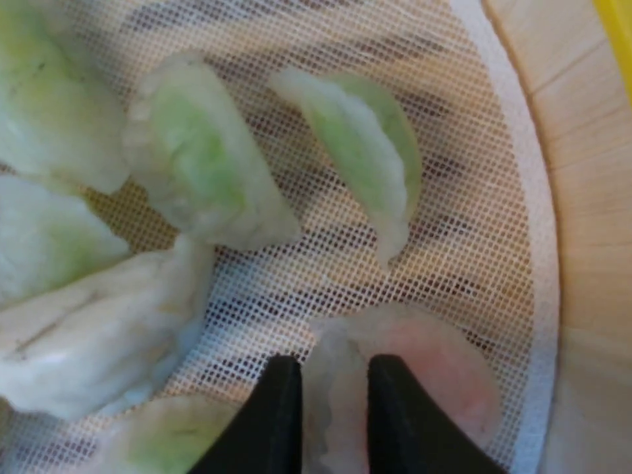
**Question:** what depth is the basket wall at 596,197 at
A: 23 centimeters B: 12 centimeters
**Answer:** B: 12 centimeters

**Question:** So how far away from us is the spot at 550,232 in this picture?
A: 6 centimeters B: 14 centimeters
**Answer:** B: 14 centimeters

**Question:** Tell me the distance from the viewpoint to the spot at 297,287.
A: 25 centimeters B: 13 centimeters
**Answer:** B: 13 centimeters

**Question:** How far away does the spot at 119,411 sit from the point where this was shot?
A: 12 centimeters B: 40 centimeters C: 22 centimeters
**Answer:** A: 12 centimeters

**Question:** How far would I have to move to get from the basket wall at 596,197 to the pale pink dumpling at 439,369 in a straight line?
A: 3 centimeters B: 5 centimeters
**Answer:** B: 5 centimeters

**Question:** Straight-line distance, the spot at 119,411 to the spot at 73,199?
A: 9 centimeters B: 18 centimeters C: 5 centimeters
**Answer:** C: 5 centimeters

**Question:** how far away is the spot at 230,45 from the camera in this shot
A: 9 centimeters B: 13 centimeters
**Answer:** B: 13 centimeters

